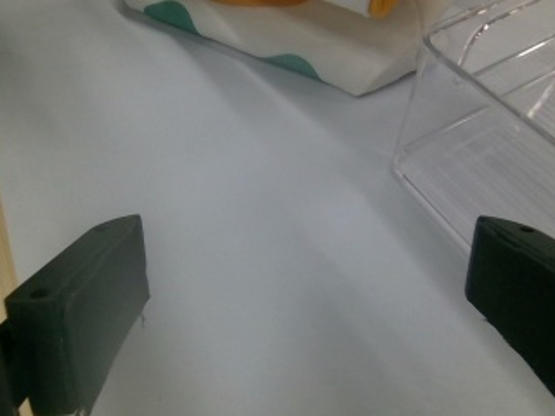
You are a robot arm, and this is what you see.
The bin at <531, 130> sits 20.9 centimetres from the camera.
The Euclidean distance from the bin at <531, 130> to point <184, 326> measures 21.0 centimetres.
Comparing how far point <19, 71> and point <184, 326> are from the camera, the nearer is point <184, 326>.
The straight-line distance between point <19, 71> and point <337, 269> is 27.6 centimetres.
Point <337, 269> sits 17.7 centimetres from the camera.
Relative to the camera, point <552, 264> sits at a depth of 7.2 centimetres.
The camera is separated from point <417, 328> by 16.0 centimetres.
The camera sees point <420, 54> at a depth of 24.2 centimetres.
